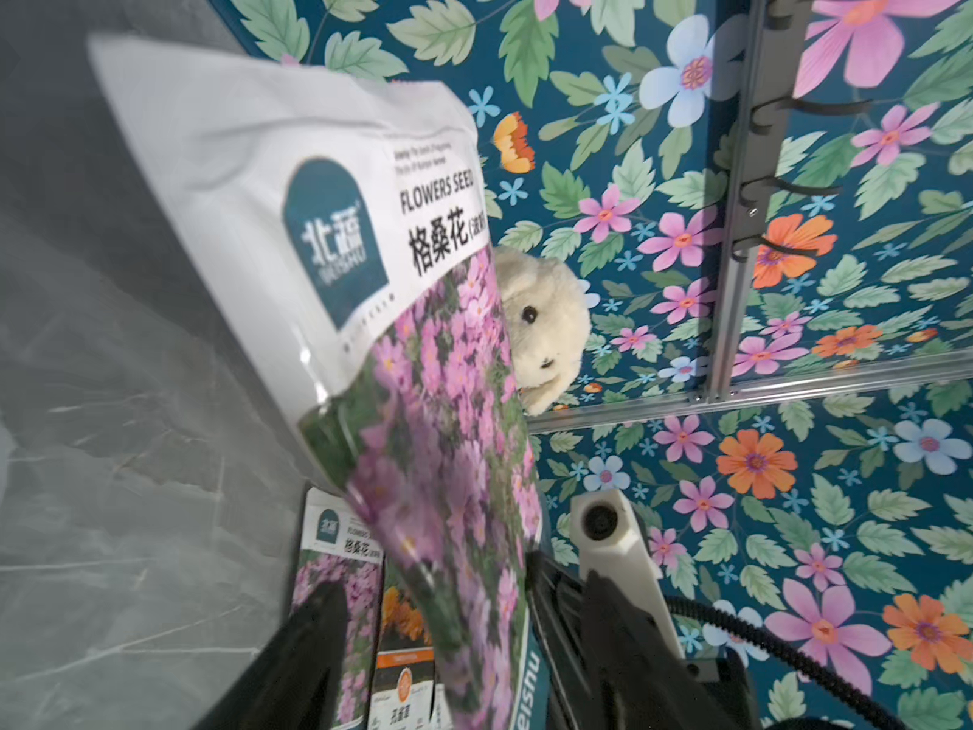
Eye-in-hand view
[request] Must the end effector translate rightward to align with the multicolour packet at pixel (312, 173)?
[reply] no
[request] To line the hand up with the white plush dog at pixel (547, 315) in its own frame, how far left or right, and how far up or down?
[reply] 6.3 cm to the right and 3.3 cm down
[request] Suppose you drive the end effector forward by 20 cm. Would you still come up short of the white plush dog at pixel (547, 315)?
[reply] yes
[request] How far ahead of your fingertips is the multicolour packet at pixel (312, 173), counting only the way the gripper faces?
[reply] 1.3 cm
